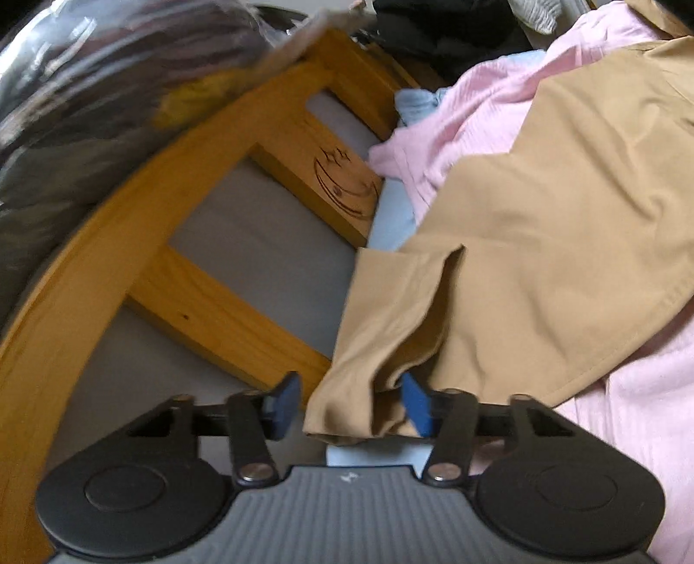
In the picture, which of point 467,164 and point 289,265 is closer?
point 467,164

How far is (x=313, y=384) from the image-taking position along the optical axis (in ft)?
0.77

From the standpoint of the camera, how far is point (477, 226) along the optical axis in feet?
0.69

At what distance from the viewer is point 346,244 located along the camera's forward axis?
33.9 centimetres

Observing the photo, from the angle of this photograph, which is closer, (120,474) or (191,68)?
(120,474)

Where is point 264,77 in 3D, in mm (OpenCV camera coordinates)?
(-96, -247, 287)

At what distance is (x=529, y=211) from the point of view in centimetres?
16.9

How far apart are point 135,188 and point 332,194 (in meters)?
0.20

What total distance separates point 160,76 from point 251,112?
113 mm

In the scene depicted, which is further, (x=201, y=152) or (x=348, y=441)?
(x=201, y=152)

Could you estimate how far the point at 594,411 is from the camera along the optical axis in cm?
9.3

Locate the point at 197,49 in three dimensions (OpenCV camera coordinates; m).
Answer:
(-0.126, -0.205, 0.181)

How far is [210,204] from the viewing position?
232mm

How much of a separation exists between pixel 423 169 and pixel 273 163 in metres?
0.15

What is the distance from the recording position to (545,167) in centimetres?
18.1

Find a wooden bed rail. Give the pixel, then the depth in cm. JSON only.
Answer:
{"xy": [208, 182], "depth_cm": 22.3}

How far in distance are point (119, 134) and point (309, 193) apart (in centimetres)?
18.8

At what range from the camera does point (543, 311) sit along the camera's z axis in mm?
137
